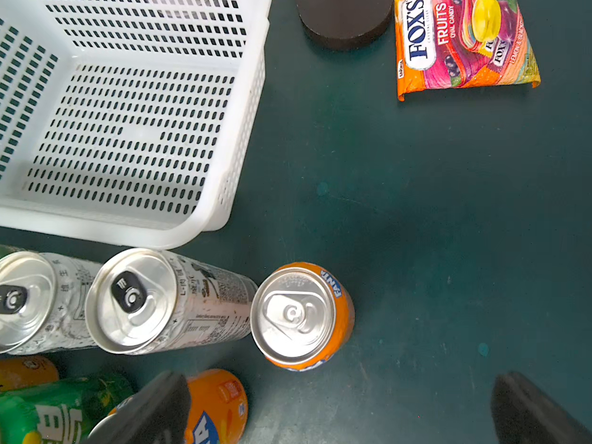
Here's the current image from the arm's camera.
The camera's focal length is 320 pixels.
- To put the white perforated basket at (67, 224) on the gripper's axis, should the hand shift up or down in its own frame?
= down
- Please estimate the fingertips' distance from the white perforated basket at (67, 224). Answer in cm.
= 26.2
